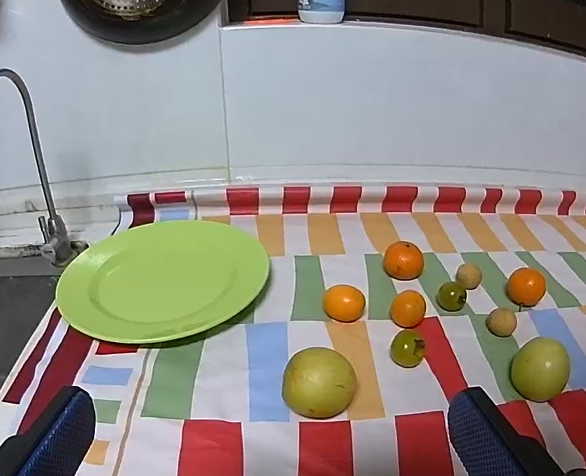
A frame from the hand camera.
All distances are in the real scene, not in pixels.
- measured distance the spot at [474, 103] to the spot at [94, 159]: 0.529 meters.
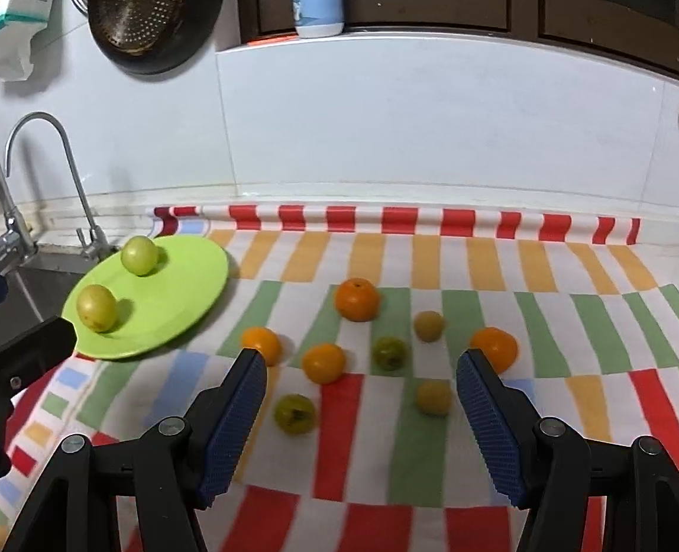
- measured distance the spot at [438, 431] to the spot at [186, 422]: 0.211 meters.
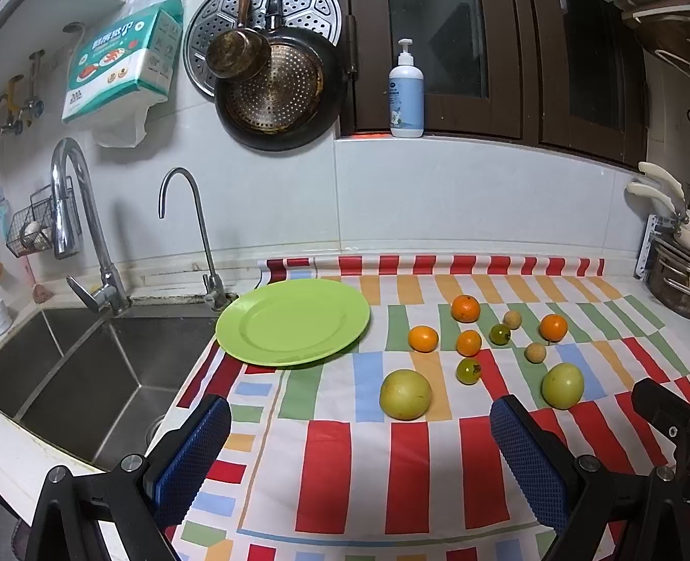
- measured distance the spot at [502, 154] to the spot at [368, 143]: 0.242 meters.
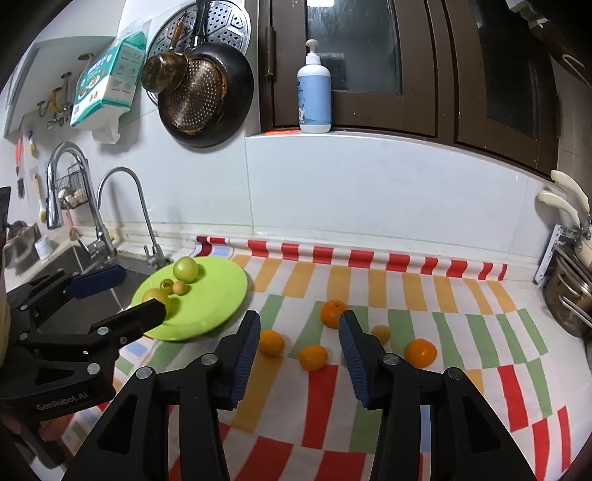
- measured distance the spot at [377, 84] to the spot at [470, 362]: 0.510 meters.
